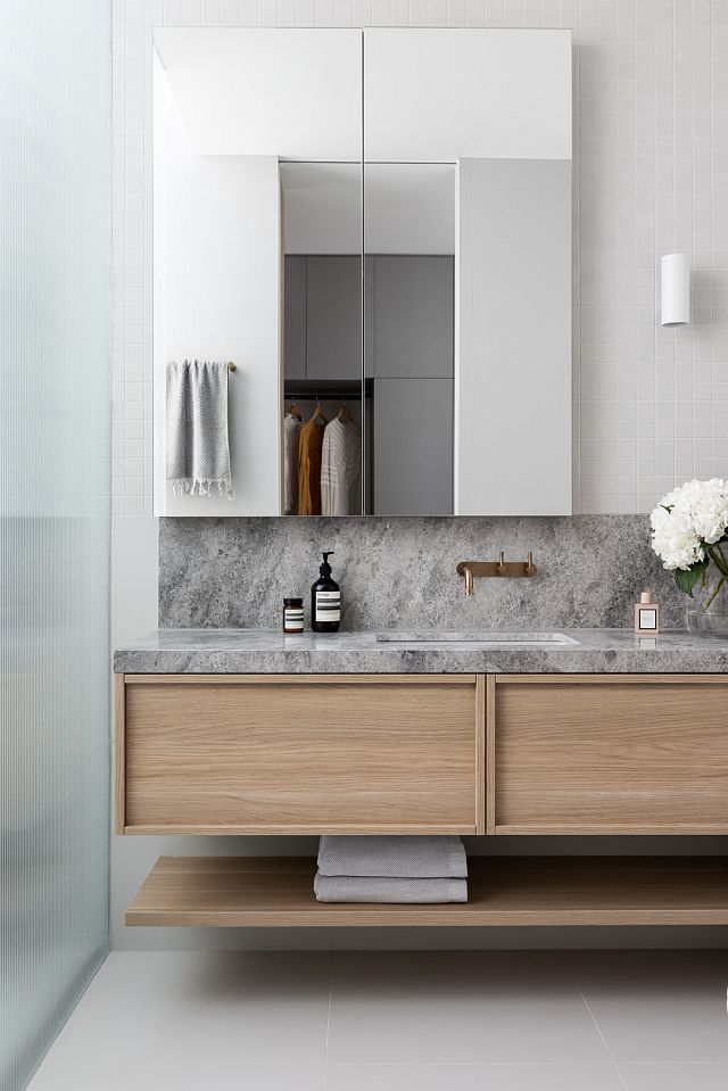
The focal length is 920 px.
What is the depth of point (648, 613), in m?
2.283
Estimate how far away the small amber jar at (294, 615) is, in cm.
229.5
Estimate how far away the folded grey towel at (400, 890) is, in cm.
203.3
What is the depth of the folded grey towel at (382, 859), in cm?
205.1
